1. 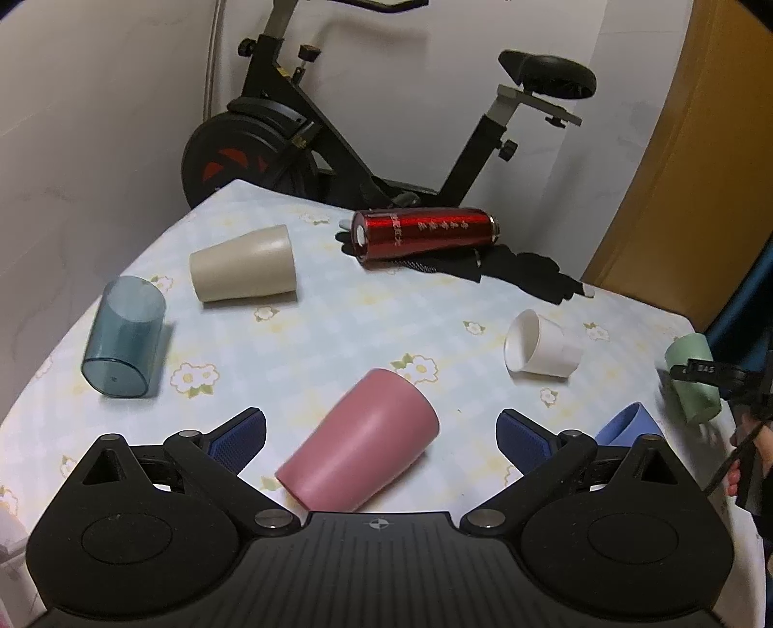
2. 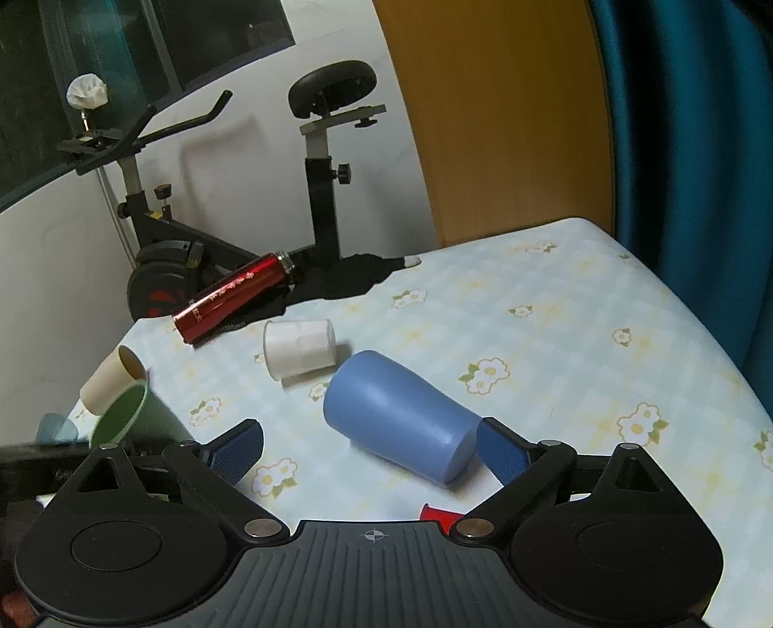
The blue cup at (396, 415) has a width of 65 mm.
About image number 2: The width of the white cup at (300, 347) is 73 mm.
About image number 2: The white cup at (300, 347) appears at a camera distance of 349 mm.
